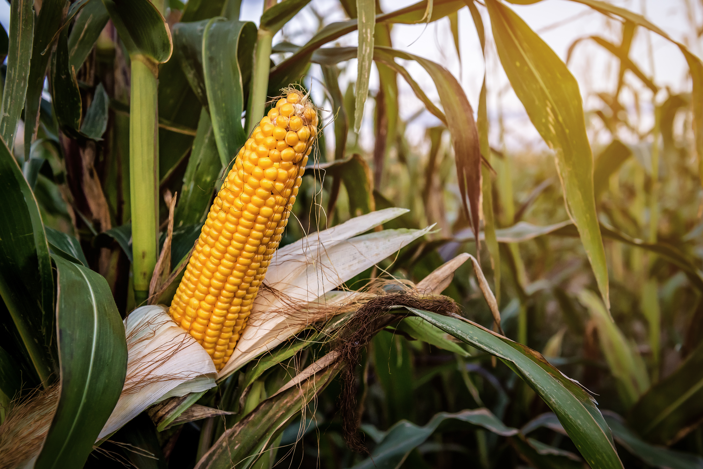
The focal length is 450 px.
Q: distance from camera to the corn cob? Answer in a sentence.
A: It's about 0.277m away.
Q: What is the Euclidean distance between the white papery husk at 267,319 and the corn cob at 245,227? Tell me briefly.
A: Roughly 0.089m.
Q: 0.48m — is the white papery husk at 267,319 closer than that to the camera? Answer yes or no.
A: Yes.
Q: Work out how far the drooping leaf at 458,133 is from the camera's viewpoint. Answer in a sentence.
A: It's about 0.377m away.
